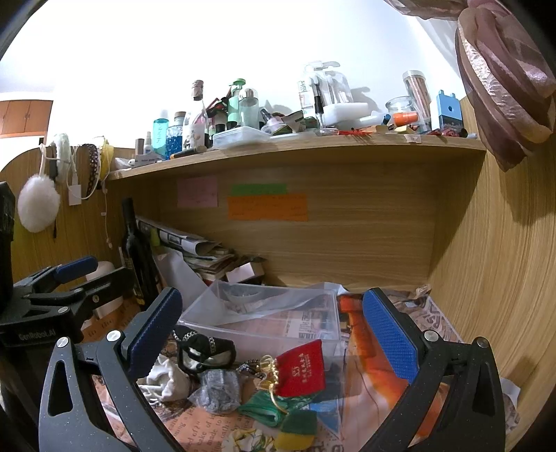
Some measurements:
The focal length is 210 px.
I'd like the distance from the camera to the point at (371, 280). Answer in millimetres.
477 millimetres
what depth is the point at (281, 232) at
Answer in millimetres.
526 millimetres
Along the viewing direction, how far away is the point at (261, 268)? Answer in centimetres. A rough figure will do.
54 centimetres
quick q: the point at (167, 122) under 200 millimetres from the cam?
no
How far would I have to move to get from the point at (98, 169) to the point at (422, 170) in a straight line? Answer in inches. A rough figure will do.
29 inches
